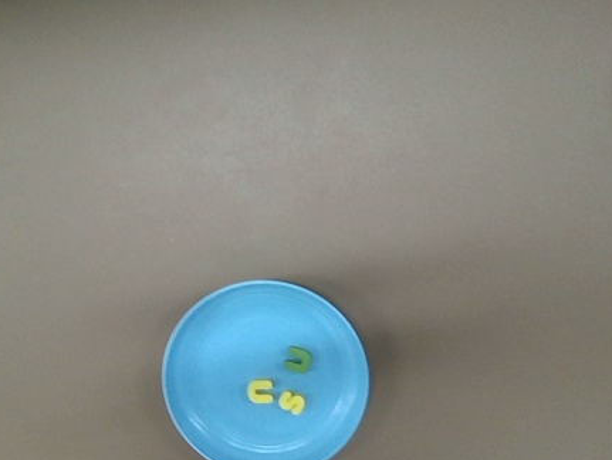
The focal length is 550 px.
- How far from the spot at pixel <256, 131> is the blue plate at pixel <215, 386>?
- approx. 252 mm
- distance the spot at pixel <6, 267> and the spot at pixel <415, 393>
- approx. 426 mm
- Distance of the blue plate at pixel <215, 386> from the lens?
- approx. 532 mm
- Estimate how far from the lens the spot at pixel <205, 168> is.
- approx. 524 mm
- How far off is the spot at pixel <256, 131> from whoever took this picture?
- approx. 523 mm
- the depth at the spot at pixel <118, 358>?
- approx. 532 mm
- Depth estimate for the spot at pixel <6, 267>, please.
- approx. 523 mm
